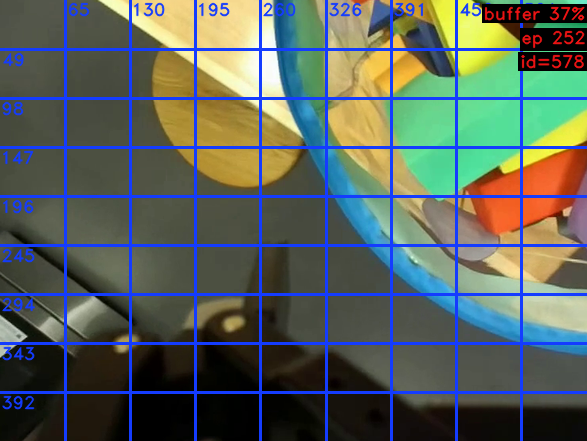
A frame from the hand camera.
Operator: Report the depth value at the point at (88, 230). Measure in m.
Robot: approx. 2.51 m
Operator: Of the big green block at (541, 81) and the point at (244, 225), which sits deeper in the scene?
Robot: the point at (244, 225)
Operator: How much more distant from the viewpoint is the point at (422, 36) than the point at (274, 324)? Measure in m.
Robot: approx. 0.30 m
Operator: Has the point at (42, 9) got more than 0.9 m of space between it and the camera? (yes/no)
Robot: yes
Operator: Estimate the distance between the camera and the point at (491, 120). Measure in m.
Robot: approx. 0.30 m
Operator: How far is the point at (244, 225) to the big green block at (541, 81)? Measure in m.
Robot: approx. 1.86 m
